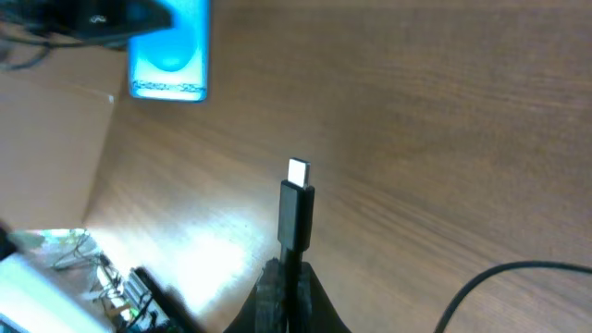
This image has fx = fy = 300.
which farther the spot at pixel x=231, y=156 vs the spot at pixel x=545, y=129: The spot at pixel x=231, y=156
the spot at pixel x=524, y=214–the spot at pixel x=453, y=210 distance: 2.4 in
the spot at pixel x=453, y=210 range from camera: 12.7 in
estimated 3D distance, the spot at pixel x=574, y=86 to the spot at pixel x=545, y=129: 1.8 in
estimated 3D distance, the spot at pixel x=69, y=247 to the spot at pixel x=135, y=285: 78.2 in
